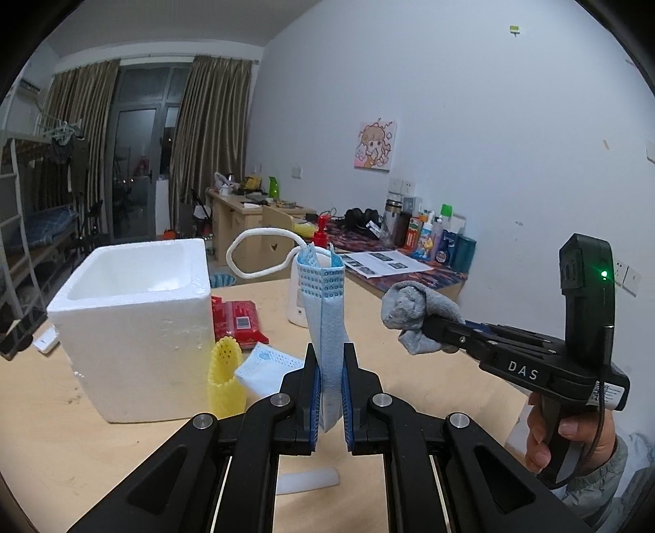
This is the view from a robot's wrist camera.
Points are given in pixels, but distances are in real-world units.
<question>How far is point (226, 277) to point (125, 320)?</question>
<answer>Somewhere around 161.0 centimetres.</answer>
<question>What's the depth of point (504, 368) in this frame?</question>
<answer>Somewhere near 11.5 centimetres.</answer>
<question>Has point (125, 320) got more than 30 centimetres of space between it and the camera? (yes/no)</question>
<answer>No.</answer>
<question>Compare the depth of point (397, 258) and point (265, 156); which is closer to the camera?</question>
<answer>Point (397, 258), by the look of it.</answer>
